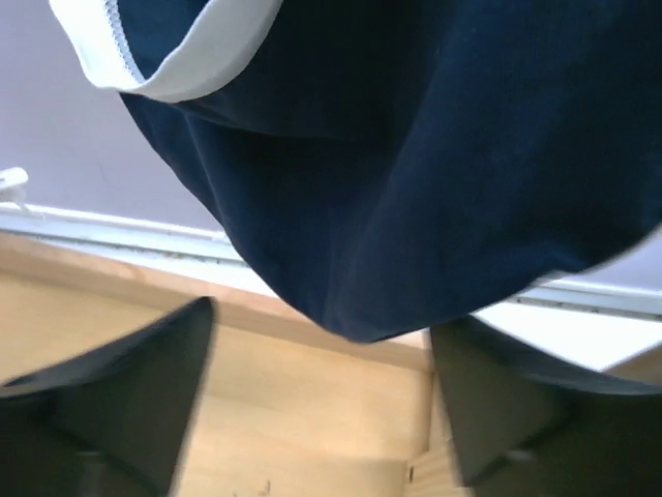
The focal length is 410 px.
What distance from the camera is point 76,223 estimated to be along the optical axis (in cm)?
44.4

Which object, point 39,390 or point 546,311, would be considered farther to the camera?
point 546,311

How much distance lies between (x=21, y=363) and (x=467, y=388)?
15.38 inches

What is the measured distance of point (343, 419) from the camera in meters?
0.340

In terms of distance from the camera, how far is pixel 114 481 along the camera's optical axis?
3.22 inches

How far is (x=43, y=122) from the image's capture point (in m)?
0.340

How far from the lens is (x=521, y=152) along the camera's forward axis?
0.238 ft

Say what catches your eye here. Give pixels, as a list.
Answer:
- navy cloth (414, 155)

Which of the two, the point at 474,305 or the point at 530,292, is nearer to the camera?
the point at 474,305

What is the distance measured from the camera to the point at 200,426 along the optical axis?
328 mm

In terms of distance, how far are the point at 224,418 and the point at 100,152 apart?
25.8 centimetres

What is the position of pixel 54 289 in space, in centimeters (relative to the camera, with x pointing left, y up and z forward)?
(26.1, -3.6, 37.9)

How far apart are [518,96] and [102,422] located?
0.316ft

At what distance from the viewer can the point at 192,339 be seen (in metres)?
0.127

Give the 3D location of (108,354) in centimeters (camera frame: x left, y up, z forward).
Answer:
(5.0, -2.3, 9.1)

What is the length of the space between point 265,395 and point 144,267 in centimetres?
15.5

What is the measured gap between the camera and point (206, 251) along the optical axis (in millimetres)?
445

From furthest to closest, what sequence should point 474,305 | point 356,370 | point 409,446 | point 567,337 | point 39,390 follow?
point 567,337 → point 356,370 → point 409,446 → point 474,305 → point 39,390
